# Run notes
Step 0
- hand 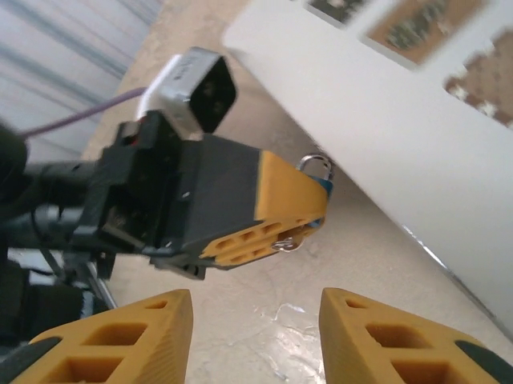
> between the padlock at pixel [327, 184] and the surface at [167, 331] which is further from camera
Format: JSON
{"answer": "padlock at pixel [327, 184]"}
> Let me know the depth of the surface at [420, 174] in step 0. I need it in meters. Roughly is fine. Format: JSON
{"answer_m": 0.12}
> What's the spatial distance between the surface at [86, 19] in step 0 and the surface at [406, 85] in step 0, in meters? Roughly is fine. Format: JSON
{"answer_m": 0.59}
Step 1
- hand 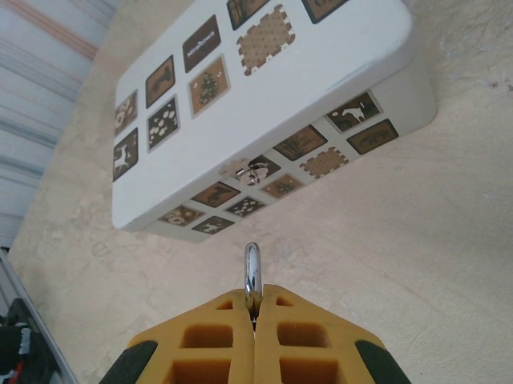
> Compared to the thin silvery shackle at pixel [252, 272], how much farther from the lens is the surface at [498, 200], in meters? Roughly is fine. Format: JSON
{"answer_m": 0.09}
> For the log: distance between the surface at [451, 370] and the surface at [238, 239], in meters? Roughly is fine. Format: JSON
{"answer_m": 0.17}
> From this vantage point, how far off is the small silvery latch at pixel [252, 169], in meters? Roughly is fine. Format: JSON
{"answer_m": 0.21}
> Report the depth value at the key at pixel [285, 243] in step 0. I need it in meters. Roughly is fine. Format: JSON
{"answer_m": 0.17}
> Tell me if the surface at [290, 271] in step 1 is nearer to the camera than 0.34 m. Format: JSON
{"answer": true}
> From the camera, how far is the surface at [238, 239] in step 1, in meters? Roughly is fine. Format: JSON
{"answer_m": 0.28}
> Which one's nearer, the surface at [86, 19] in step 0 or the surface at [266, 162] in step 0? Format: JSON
{"answer": "surface at [266, 162] in step 0"}
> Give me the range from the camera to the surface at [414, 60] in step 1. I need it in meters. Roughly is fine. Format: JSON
{"answer_m": 0.16}
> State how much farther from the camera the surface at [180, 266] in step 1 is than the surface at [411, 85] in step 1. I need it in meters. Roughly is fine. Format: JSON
{"answer_m": 0.14}
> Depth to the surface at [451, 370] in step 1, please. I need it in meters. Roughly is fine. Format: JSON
{"answer_m": 0.16}
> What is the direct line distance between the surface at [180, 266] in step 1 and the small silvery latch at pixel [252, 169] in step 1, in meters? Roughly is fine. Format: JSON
{"answer_m": 0.15}
